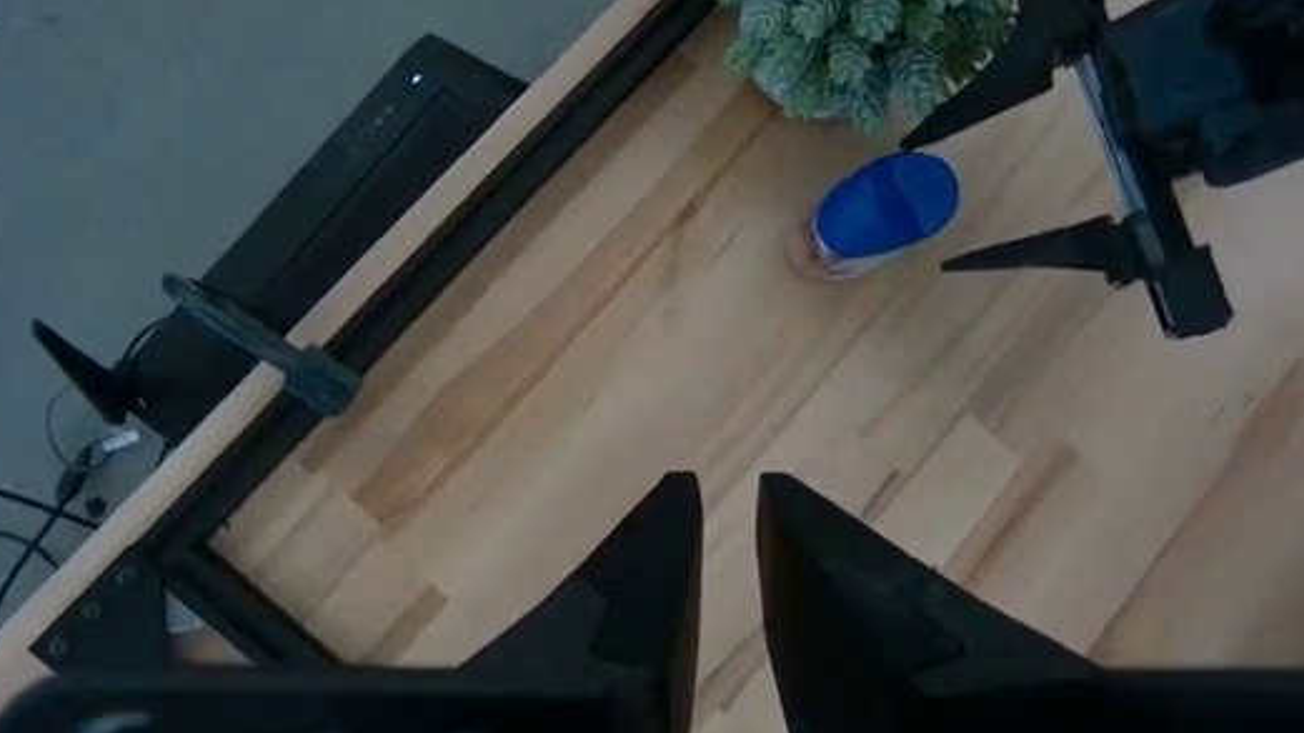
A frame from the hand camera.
Operator: From this vantage point, how far off is the blue bottle in inches? Roughly is fine.
Robot: The camera is 14 inches from the blue bottle.
Operator: teleop here, will the blue bottle fit between the pads at 0.97 inches open?
Robot: No.
